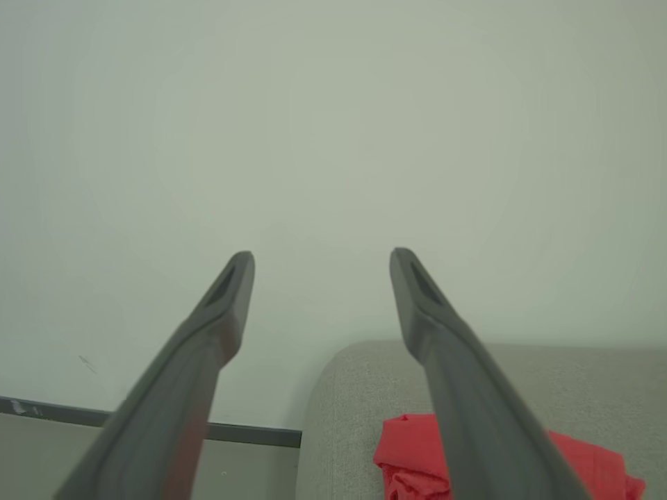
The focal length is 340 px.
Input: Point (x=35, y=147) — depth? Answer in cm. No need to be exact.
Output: 45 cm
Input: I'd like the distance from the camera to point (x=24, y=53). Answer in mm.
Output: 393 mm
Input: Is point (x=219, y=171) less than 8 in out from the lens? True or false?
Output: False
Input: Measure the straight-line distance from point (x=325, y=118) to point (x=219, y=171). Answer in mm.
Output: 156 mm
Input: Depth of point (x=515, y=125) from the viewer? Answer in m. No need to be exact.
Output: 0.40 m
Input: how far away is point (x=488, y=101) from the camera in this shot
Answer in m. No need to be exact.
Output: 0.39 m
